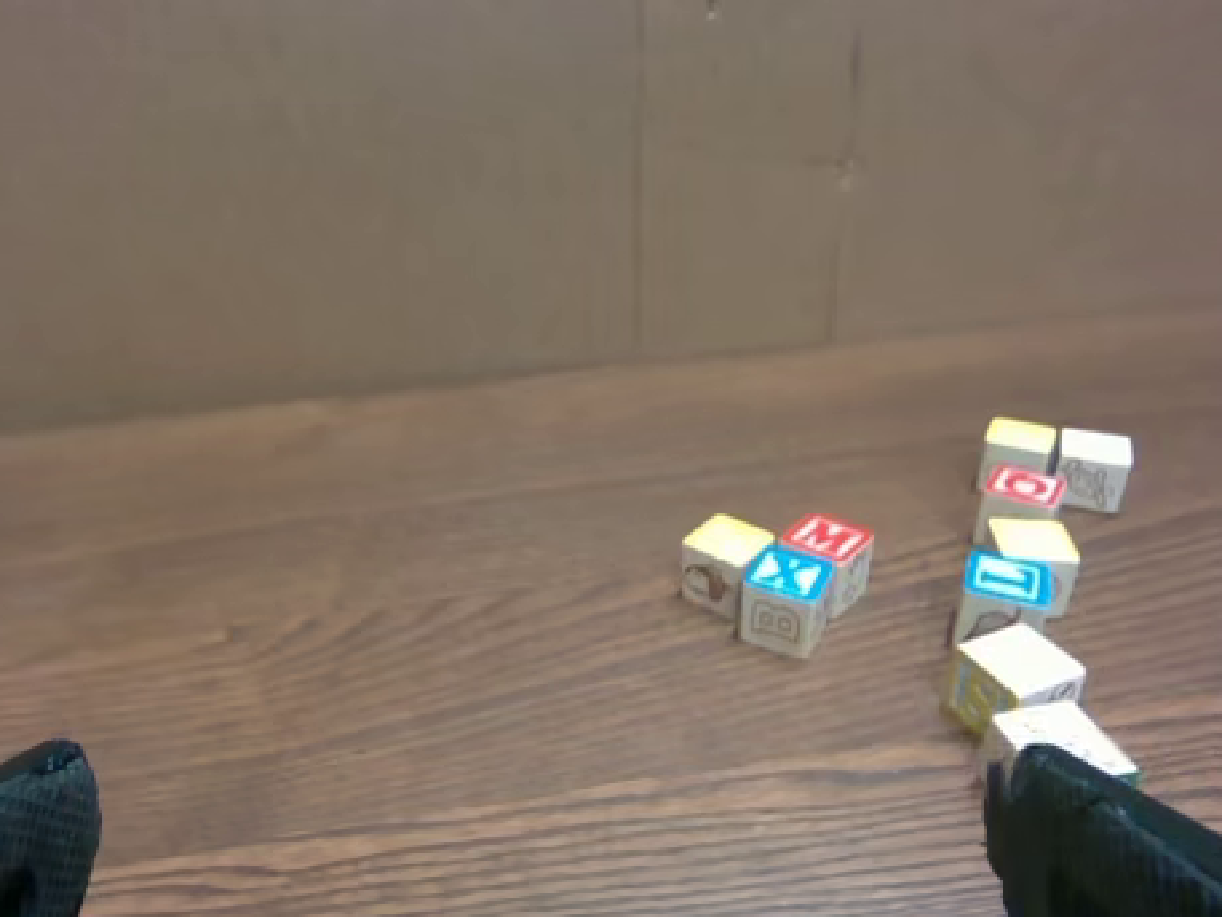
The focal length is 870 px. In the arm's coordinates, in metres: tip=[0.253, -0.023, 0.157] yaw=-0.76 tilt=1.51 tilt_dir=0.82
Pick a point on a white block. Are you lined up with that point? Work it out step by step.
White block: pixel (1094, 463)
Where the gripper would land if it went straight down: below the picture
Error right in the picture ≈ 0.267 m
Error up in the picture ≈ 0.308 m
Picture right, in the arm's axes = (cos(yaw), sin(yaw)) = (cos(-0.76), sin(-0.76)) = (0.725, -0.689)
Picture up, in the arm's axes = (-sin(yaw), cos(yaw)) = (0.689, 0.725)
Move = error right · picture right + error up · picture up = 0.267 · (0.725, -0.689) + 0.308 · (0.689, 0.725) = (0.406, 0.039) m
Target = tip + move = (0.253, -0.023) + (0.406, 0.039) = (0.659, 0.016) m
Distance to move = √(0.406² + 0.039²) = 0.408 m
Lined up (within 0.02 m)? 0.408 ≥ 0.02, so no
